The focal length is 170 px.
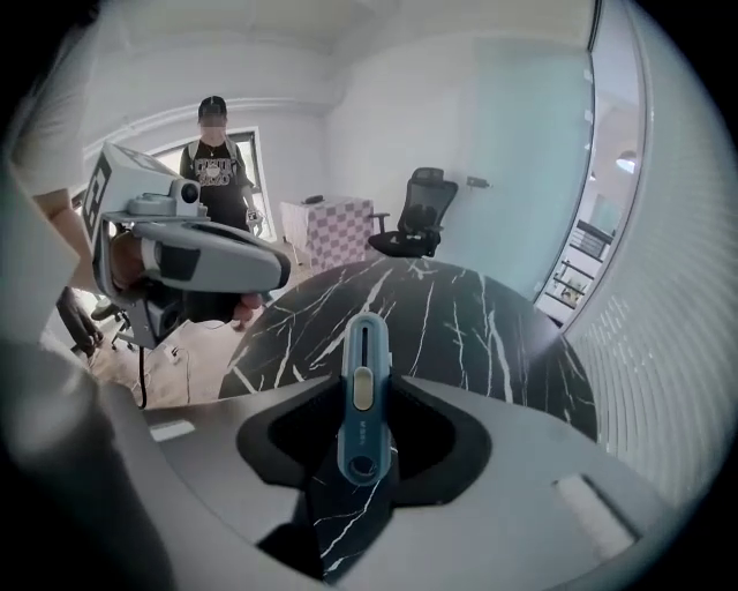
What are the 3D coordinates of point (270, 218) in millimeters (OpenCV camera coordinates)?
(-1579, -1193, 2450)

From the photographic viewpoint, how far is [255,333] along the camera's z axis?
354 mm

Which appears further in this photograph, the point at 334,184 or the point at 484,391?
the point at 334,184

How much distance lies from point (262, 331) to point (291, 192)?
9.226ft

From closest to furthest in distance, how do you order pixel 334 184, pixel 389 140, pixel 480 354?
pixel 480 354 < pixel 389 140 < pixel 334 184

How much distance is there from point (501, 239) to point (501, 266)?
23.7cm

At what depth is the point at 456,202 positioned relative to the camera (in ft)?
4.53

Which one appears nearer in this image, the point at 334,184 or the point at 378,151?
the point at 378,151

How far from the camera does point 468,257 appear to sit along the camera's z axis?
1.52 metres

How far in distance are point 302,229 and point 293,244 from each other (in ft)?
1.25

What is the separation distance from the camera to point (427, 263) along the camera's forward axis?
0.59 metres

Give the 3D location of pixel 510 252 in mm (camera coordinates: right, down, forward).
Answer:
(1194, -348, 1222)

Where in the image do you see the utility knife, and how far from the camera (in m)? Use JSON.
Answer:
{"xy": [361, 357], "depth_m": 0.105}

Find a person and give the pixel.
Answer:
(216, 173)

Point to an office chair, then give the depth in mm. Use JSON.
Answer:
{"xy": [420, 218], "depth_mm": 1561}

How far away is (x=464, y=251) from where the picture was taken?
152.7 centimetres

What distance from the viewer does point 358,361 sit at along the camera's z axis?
0.340 ft

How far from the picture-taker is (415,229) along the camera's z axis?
1.63m

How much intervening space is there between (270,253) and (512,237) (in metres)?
1.69

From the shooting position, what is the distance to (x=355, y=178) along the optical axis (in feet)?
6.89

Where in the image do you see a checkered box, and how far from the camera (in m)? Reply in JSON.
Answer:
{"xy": [340, 221], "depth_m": 1.390}
